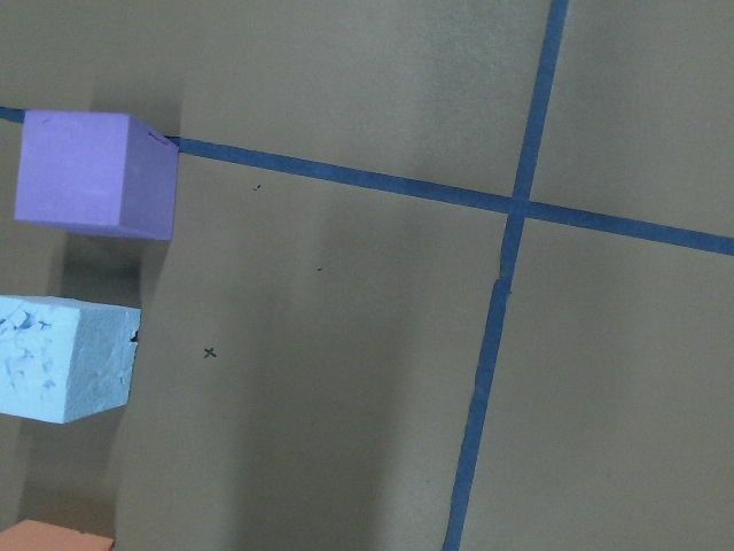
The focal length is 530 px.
Say how far the purple block at (95, 171) is from pixel (392, 365).
195 mm
Say how far pixel (387, 102) is from pixel (187, 245).
152 mm
Say how far the blue block at (64, 359) is from pixel (468, 490).
232 mm
Say how far pixel (669, 424) is from pixel (138, 157).
332 mm
Less than 140 mm from the camera: is that where the purple block at (95, 171) is? Answer yes or no.
No
Estimate the distance between the camera and pixel (82, 183).
277 mm
